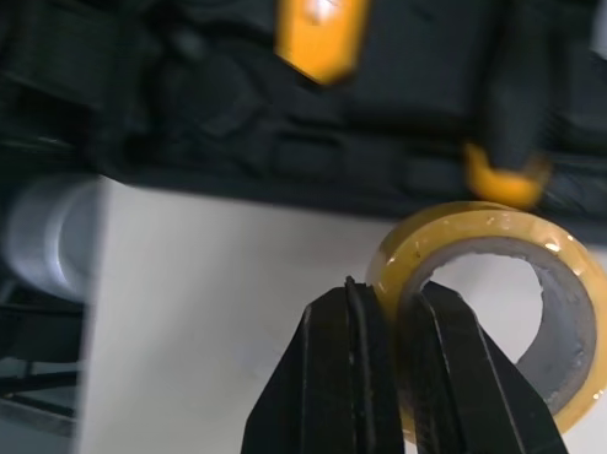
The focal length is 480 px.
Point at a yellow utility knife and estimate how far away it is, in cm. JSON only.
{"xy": [321, 9], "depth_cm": 15.8}
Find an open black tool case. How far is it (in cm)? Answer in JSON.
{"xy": [180, 95], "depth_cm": 17.1}
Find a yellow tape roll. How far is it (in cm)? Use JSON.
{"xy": [517, 228], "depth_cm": 8.7}
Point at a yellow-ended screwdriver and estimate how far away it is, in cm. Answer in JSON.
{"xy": [504, 173], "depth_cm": 14.7}
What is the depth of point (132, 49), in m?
0.16
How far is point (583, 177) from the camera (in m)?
0.15
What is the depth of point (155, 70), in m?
0.17
